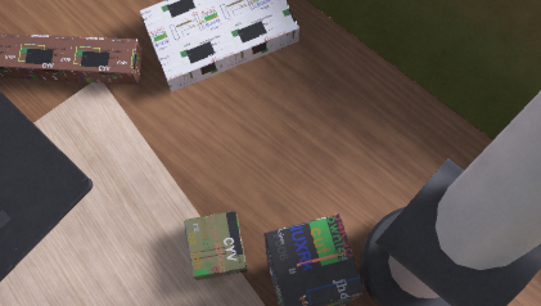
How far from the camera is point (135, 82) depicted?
2.763 ft

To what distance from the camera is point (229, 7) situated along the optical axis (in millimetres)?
834

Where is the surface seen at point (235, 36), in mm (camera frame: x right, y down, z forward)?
(-41, -137, 823)

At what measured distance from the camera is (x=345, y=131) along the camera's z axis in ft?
2.725

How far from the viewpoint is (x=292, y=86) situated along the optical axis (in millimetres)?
847

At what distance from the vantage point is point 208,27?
827 mm

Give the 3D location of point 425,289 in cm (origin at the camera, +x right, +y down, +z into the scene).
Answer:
(14.5, 12.9, 68.2)

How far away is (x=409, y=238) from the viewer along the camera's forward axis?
57.8 cm

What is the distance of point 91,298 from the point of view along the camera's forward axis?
77.7 centimetres

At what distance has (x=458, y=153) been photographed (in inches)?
32.38

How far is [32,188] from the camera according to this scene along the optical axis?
80.1 cm
